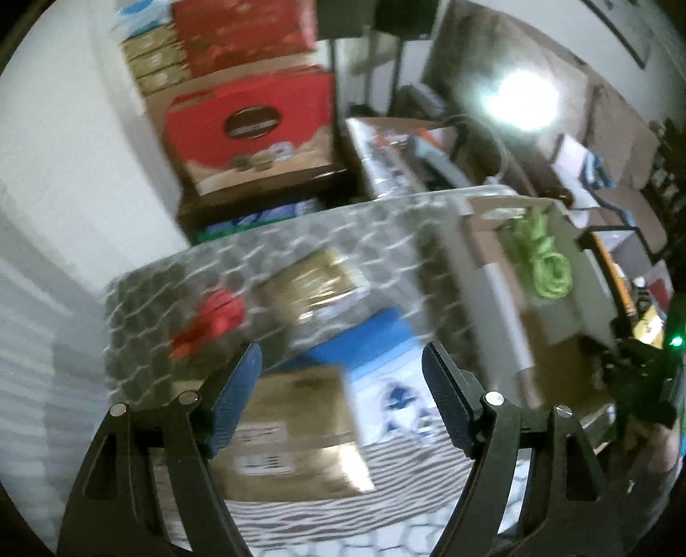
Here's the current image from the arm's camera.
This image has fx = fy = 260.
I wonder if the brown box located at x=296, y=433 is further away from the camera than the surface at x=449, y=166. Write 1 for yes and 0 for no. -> 0
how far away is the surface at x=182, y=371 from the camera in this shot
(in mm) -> Around 208 millimetres.
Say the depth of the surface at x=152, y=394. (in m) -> About 0.19 metres from the camera.
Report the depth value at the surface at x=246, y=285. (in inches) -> 10 inches.
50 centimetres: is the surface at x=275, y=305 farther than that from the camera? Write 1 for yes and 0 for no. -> 0
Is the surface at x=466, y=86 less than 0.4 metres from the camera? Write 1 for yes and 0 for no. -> 0
